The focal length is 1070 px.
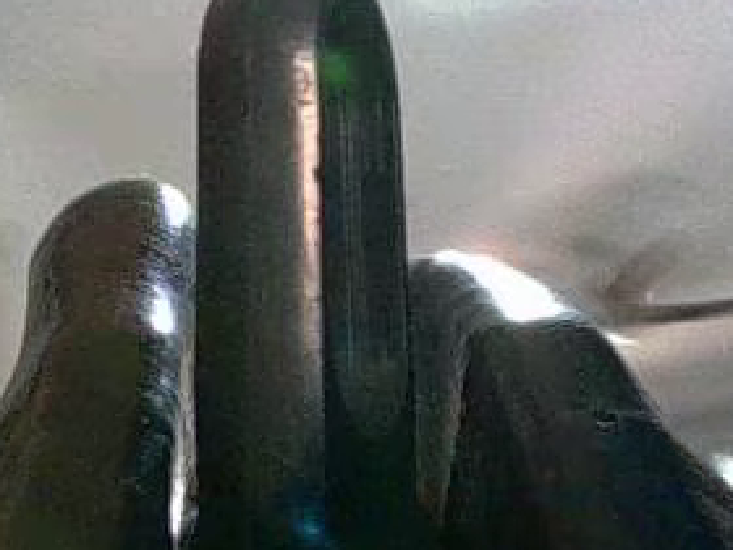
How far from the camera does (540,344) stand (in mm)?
72

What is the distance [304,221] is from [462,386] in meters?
0.017

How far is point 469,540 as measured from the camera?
7.0 cm

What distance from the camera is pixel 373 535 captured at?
0.072 meters

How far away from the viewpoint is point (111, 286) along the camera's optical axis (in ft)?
0.236

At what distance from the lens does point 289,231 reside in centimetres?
7.9

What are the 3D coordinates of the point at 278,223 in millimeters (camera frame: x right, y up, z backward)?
(-7, 4, -79)

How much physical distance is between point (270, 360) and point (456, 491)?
0.015 metres

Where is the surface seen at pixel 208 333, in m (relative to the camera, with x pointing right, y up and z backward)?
(-0.012, -0.004, -0.077)

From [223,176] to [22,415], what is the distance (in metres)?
0.026

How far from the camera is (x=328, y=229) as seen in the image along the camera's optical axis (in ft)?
0.262

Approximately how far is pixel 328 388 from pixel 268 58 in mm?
27

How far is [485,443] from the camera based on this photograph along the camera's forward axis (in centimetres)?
7.0

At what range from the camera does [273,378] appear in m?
0.075

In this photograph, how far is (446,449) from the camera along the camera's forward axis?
7.7 centimetres

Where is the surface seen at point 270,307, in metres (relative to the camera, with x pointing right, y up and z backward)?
(-0.007, -0.002, -0.077)
